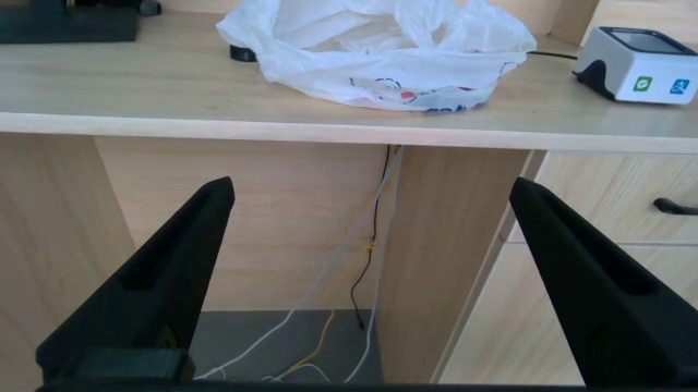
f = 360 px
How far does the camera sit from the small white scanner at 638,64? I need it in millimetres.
411 mm.

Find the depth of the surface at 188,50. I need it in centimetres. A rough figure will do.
49 cm.

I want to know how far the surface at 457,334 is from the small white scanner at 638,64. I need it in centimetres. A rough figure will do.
44 cm.

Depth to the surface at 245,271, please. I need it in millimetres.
1131 mm.

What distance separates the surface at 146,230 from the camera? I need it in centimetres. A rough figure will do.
100 cm.

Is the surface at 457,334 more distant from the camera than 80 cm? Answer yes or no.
No.

